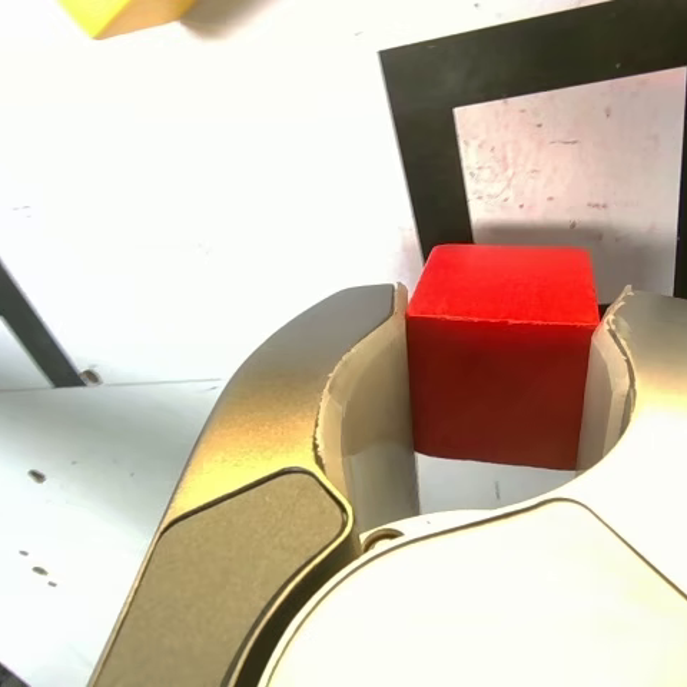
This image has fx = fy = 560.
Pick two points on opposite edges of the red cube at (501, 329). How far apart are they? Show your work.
Real size ≈ 5.3 cm
Opposite edges: (488, 461), (510, 246)
Apparent size = sqrt((510 - 488)^2 + (461 - 246)^2) = 216 px
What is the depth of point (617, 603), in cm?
5.3
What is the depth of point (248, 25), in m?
0.155
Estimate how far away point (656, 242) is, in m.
0.171
